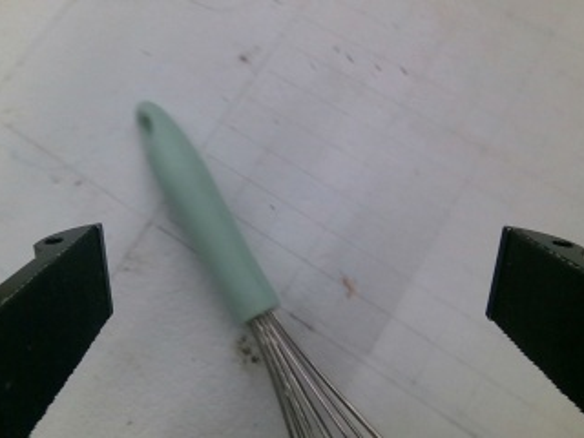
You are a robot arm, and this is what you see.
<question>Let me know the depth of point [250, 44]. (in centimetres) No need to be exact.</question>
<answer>23 cm.</answer>
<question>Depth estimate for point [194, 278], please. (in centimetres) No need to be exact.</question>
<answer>19 cm.</answer>
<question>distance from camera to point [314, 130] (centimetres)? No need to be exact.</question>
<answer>21 cm.</answer>
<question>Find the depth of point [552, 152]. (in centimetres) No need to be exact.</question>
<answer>21 cm.</answer>
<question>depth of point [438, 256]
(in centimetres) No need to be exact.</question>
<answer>20 cm.</answer>
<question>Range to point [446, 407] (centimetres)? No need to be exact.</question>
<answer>18 cm.</answer>
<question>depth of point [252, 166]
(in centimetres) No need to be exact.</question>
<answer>21 cm.</answer>
